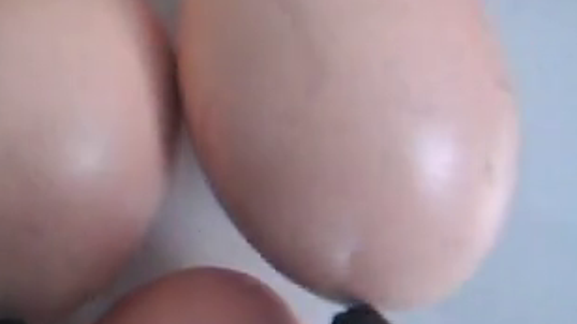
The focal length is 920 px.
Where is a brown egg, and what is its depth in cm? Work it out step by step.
Pixel: (347, 98)
Edge pixels: (191, 134), (502, 57)
Span in the image = √((502 − 191)² + (134 − 57)²) = 320 px
Actual span ≈ 3.8 cm
Distance = focal length × actual span ÷ span in the image = 920 × 3.8 ÷ 320 = 10.9 cm
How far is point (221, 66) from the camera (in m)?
0.111
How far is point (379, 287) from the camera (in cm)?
10.7
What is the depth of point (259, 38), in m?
0.108
